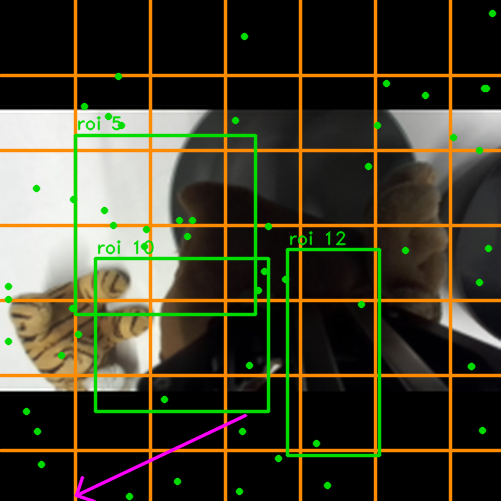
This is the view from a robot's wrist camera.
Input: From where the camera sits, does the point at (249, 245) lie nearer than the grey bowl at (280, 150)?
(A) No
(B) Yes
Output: (B)
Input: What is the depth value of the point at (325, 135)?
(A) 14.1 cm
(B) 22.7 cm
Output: (B)
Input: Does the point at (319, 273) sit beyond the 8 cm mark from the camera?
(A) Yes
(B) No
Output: (A)
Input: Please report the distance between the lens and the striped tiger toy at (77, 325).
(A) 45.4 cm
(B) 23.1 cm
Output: (B)
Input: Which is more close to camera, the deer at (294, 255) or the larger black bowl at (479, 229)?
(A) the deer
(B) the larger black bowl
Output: (A)
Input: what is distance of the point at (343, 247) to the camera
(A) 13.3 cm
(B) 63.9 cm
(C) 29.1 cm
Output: (A)
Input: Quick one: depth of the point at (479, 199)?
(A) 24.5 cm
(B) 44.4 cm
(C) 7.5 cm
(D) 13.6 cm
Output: (A)
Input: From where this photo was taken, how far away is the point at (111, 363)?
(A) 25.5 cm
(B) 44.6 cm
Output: (A)
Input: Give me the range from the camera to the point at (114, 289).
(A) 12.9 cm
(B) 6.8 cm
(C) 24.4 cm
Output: (C)
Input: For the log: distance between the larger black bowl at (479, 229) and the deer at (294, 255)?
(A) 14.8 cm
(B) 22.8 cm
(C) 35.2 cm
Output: (B)
